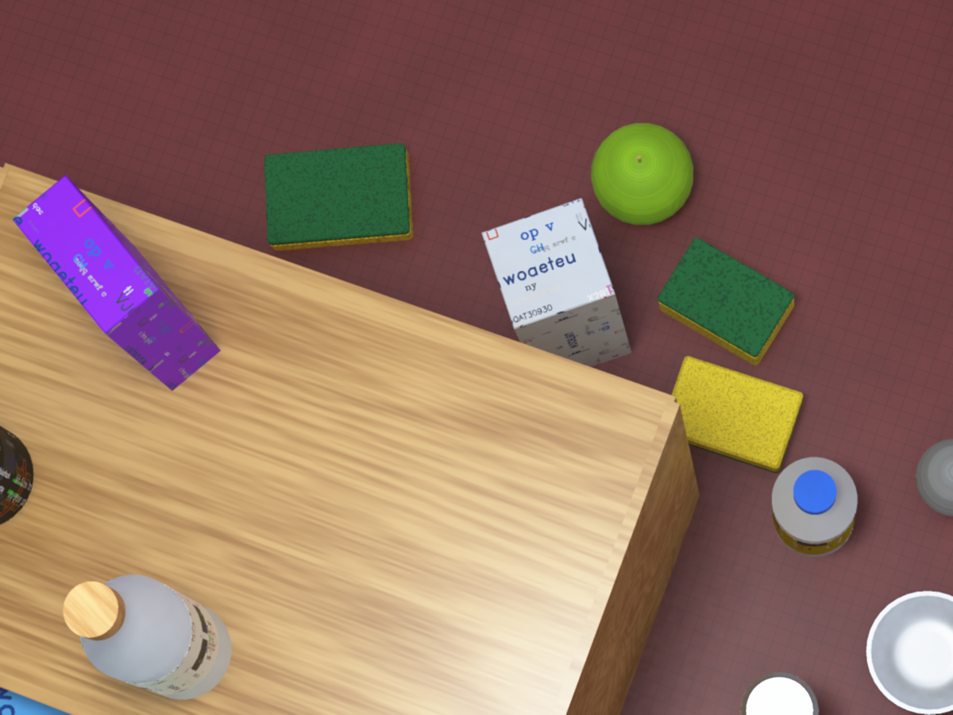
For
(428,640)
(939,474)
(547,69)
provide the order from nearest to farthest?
(428,640), (939,474), (547,69)

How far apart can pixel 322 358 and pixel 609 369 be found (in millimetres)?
410

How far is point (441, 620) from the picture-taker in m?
1.68

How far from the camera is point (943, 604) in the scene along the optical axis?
200.6 centimetres

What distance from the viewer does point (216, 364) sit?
1732 millimetres

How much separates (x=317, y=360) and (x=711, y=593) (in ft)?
1.49

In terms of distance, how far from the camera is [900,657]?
2.01 m

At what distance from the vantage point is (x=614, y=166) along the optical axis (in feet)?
6.71

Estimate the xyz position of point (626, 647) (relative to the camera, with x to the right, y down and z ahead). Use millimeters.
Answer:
(104, 200, 1905)

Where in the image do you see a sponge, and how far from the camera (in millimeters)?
(736, 413), 2042 millimeters

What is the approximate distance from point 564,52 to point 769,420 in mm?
335

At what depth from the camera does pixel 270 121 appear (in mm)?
2154

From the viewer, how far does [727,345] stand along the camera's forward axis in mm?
2062

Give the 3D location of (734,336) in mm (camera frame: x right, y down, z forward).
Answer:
(191, -16, 2041)

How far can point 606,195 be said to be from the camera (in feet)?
6.75

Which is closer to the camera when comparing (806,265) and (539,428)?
(539,428)

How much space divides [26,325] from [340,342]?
0.20 m

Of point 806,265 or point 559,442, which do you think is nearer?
point 559,442
